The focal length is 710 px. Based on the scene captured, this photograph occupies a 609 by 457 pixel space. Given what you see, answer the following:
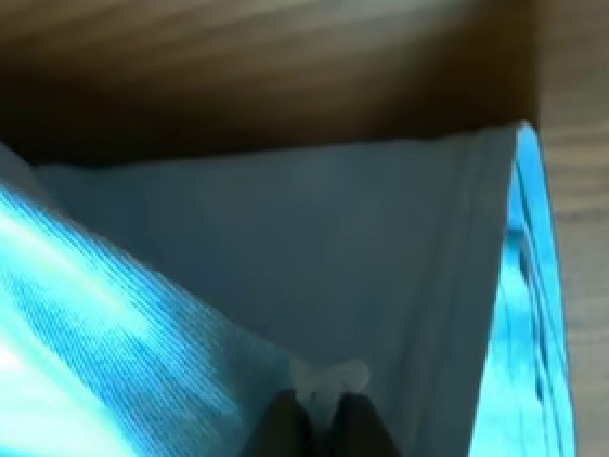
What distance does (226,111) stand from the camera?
0.822ft

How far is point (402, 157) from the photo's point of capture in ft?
0.765

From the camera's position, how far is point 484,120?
0.230 meters

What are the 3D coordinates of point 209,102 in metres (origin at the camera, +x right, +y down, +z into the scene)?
(-0.034, -0.045, 0.251)

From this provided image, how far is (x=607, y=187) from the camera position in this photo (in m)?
0.232

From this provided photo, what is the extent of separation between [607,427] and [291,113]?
0.570 feet

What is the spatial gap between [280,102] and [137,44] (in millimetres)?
55

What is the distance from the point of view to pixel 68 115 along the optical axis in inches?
10.51

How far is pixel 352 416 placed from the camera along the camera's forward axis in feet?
0.276

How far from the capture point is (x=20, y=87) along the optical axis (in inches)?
10.48

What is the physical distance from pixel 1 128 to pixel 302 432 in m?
0.237

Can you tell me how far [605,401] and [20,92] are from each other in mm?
254

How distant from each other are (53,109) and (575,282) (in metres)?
0.204

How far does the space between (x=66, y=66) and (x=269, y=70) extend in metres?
0.078

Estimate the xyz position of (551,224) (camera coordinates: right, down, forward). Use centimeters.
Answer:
(8.5, -0.2, 23.9)

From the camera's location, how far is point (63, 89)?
0.262m

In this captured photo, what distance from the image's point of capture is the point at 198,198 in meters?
0.246

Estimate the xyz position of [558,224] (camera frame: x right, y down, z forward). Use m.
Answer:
(0.088, -0.002, 0.242)
